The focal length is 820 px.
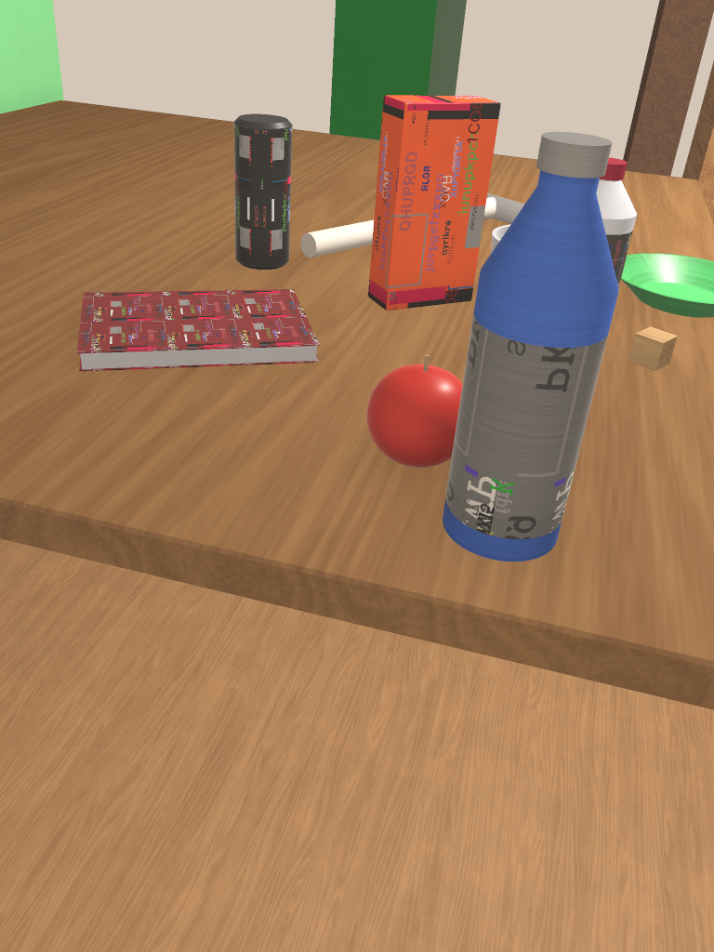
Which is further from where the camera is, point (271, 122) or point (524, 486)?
point (271, 122)

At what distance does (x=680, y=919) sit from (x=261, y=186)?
0.957 m

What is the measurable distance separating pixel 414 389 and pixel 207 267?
398mm

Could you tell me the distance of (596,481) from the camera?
514 millimetres

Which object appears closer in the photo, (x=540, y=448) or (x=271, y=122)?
(x=540, y=448)

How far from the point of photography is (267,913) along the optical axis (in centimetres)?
95.9

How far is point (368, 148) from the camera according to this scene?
1.340 meters

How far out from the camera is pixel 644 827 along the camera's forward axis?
108.9 centimetres

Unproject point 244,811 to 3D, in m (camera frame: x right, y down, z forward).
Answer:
(-0.146, 0.435, 1.070)

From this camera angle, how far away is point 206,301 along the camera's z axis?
2.243 feet

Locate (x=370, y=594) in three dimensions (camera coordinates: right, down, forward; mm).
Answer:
(7, 60, 418)

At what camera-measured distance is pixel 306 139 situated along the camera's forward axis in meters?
1.363

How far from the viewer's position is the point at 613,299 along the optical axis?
1.227ft

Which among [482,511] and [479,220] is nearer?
[482,511]

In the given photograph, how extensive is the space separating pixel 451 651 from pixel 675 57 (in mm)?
2173

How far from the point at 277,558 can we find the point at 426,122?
1.347 feet

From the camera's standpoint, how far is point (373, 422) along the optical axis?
49.3 cm
